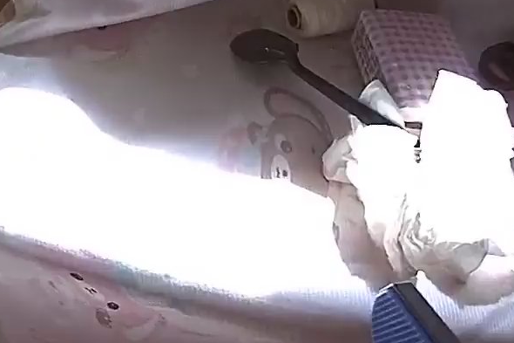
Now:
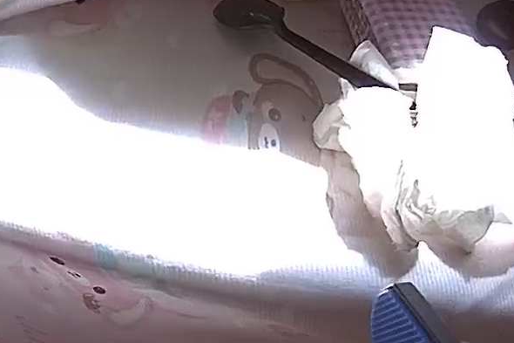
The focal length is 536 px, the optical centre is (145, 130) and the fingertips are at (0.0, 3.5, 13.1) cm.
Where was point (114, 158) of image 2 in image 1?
[134, 181]
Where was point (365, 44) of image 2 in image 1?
[374, 83]
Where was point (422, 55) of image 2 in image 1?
[428, 95]
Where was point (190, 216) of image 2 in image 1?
[205, 239]
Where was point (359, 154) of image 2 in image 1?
[364, 186]
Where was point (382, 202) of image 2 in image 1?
[385, 233]
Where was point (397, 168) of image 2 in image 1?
[400, 202]
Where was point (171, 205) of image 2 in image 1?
[187, 228]
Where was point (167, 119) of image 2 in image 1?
[185, 146]
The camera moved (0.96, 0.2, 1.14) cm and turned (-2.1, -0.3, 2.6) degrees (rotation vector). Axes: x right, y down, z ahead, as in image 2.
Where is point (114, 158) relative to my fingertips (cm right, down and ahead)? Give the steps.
Match in image 1: (134, 181)
Lens distortion: small
With the camera's turn undone = (134, 181) rotated by (2.1, 0.3, -2.6) degrees = (139, 162)
Parallax in x = 139 - 114 = 25 px
Pixels from centre = 139 - 145 = -6 px
Depth = (focal length * move right - pixels from centre * move ahead) / parallax = (536 * 0.96 - (-6) * 1.14) / 25 = (514.56 - (-6.84)) / 25 = 521.4 / 25 = 20.9 cm
Right of the camera = (x - centre x) * depth / focal length = (114 - 145) * 20.9 / 536 = -1.2 cm
Down from the camera = (y - centre y) * depth / focal length = (158 - 130) * 20.9 / 536 = 1.1 cm
From the fingertips = (right, down, depth) - fingertips = (-1.2, 1.1, 20.9) - (0.0, 3.5, 13.1) = (-1.2, -2.4, 7.8) cm
Between the fingers? no
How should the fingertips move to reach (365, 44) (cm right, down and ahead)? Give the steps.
Match in image 1: (374, 83)
Lens distortion: too large to triangulate
Estimated depth ≈ 20.7 cm
Right of the camera ≈ 9.1 cm
Down from the camera ≈ -3.6 cm
From the fingertips = (right, down, depth) - fingertips = (9.1, -3.6, 20.7) - (0.0, 3.5, 13.1) = (9.1, -7.1, 7.6) cm
Between the fingers? no
